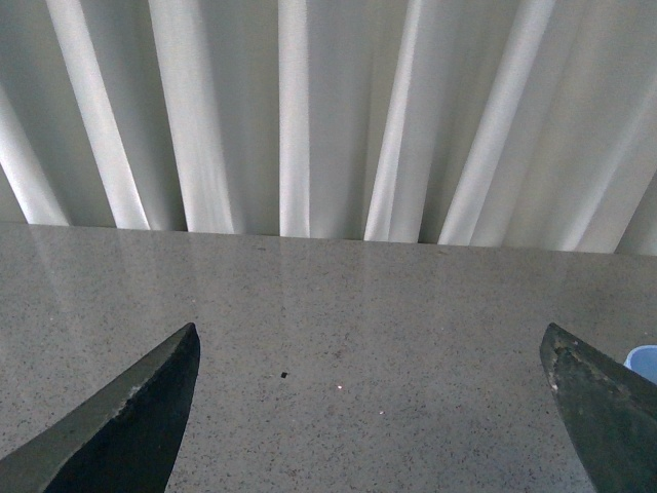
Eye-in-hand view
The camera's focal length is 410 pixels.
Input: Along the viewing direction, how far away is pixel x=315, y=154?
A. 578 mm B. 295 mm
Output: A.
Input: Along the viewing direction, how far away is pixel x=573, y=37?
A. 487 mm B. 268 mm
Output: A.
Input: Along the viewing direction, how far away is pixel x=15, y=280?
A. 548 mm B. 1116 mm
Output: A.
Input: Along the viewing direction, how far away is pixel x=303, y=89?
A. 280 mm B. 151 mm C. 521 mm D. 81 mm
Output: C.
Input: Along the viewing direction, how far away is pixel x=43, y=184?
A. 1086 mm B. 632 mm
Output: B.
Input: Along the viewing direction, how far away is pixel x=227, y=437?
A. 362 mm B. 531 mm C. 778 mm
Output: A.
